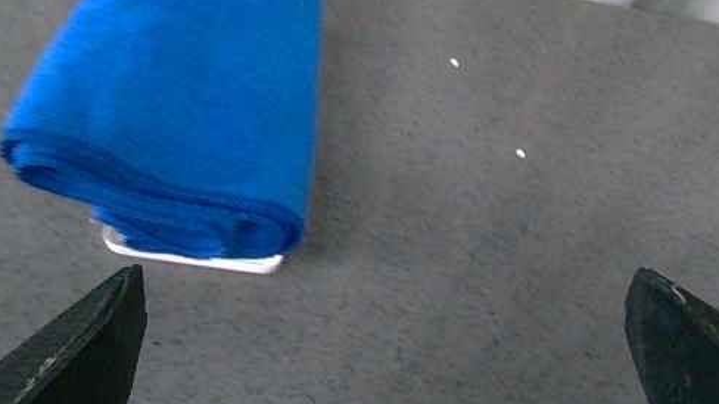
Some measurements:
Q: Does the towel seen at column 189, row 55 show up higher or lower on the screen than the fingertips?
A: Higher.
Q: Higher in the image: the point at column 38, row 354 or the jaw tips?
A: The jaw tips.
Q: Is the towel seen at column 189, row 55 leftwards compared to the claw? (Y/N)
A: Y
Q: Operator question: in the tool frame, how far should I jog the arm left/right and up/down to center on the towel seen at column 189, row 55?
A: 3.0in to the left; 1.1in down.
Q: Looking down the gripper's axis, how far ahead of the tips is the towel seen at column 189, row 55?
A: Roughly 7.9in.
